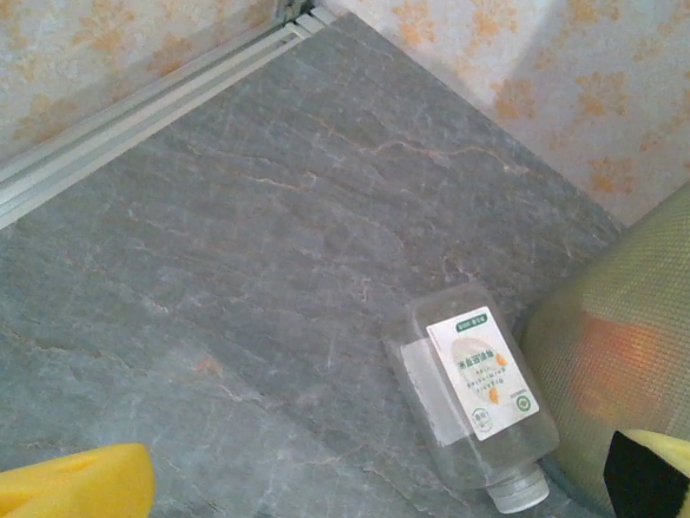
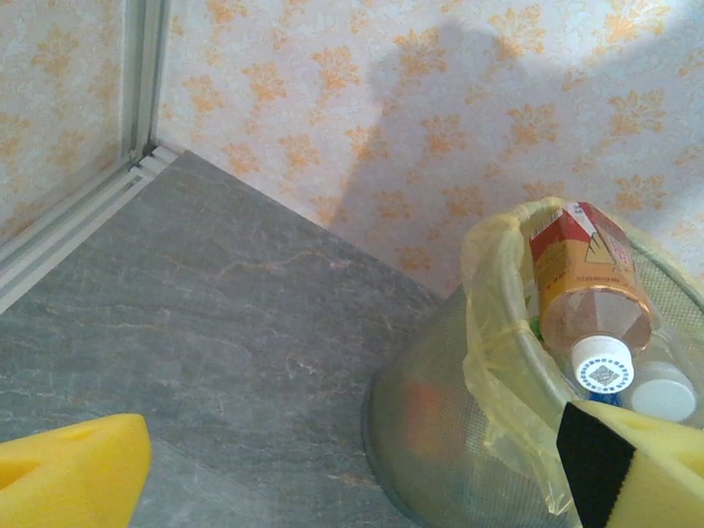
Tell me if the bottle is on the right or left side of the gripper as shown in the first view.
right
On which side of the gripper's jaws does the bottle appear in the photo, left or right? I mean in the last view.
right
